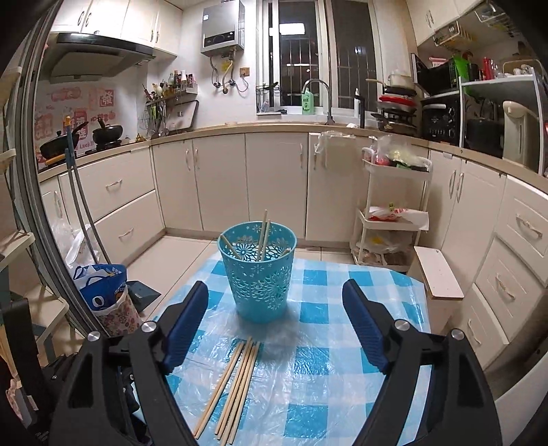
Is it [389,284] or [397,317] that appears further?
[389,284]

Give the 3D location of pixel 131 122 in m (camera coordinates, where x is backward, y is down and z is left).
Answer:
(-1.534, -1.060, 1.434)

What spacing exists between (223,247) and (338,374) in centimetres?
29.0

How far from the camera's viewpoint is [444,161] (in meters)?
0.803

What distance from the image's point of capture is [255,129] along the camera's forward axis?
45.23 inches

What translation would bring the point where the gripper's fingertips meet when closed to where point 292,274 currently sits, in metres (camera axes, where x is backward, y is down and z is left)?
(-0.383, 0.075, -0.041)

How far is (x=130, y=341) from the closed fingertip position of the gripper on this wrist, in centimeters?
9.1

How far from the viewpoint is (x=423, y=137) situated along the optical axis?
48.67 inches

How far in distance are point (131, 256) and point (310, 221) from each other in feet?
4.146

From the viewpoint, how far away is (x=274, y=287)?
1.099ft

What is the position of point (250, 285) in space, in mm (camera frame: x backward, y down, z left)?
(-323, 88, 40)

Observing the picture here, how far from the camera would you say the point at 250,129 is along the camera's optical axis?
1.155 metres

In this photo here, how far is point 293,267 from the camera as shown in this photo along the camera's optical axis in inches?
21.25

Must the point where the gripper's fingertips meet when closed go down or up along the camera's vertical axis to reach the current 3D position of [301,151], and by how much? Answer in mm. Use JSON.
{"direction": "up", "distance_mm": 488}

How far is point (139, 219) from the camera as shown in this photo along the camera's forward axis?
128.0cm

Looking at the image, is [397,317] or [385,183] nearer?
[397,317]

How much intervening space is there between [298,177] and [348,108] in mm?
929

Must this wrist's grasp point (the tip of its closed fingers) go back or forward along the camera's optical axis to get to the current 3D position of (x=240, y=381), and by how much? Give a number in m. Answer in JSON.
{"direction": "forward", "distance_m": 0.133}

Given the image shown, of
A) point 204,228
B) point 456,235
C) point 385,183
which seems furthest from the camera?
point 204,228

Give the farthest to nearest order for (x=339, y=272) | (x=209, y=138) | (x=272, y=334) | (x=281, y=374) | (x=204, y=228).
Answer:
(x=204, y=228) > (x=209, y=138) > (x=339, y=272) > (x=272, y=334) > (x=281, y=374)

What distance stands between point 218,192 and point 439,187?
1.378 m

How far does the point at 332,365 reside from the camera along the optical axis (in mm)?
288

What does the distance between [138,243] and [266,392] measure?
1.445m

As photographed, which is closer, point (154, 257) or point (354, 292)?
point (354, 292)

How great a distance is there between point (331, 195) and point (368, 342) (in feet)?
3.934

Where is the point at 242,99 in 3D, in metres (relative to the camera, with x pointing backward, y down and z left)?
(-1.558, -1.125, 0.288)

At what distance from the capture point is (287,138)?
113.9 cm
